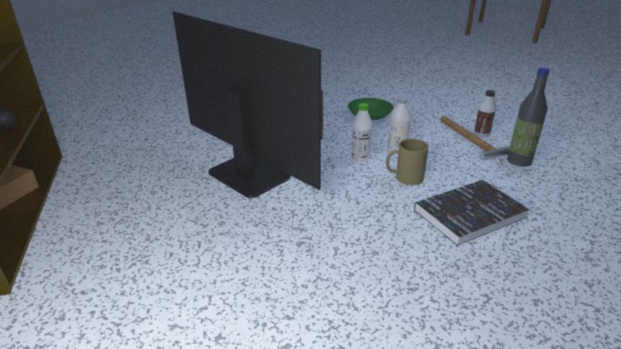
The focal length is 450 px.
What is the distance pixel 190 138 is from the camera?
5.227ft

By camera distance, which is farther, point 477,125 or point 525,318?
point 477,125

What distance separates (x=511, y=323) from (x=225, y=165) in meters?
0.903

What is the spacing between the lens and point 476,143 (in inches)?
59.89

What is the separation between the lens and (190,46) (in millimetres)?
1323

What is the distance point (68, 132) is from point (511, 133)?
1.595 meters

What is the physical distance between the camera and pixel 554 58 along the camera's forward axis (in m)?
2.349

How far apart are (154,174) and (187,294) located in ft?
1.781

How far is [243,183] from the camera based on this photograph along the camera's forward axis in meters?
1.320

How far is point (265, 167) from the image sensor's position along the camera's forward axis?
1397mm

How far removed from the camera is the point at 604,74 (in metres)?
2.134

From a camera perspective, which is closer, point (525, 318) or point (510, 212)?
point (525, 318)

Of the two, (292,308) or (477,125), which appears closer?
(292,308)

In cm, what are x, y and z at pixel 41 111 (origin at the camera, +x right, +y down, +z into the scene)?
(-80.3, -18.7, 134.7)

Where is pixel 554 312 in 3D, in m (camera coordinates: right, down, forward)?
(0.496, 0.280, 0.916)

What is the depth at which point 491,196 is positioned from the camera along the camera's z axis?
122.7 centimetres

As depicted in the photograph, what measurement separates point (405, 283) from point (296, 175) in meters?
0.402
